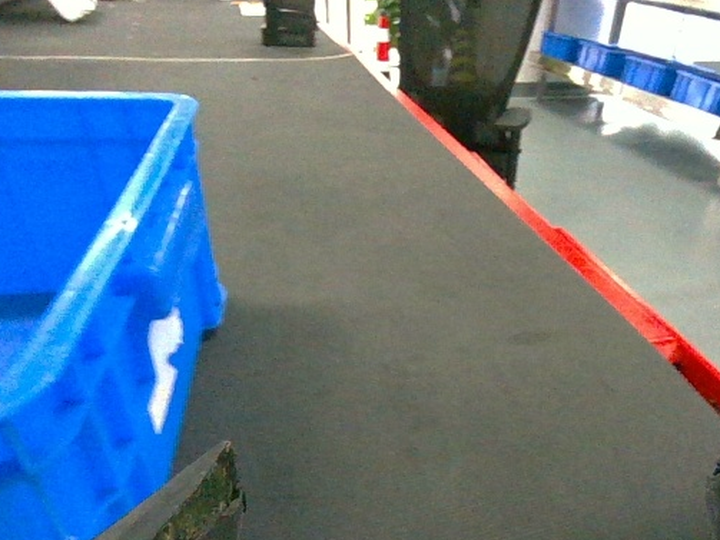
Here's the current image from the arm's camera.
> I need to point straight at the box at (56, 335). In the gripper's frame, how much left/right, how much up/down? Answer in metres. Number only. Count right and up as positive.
[-0.137, -0.028]
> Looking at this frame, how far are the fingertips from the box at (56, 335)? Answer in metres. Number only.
0.167
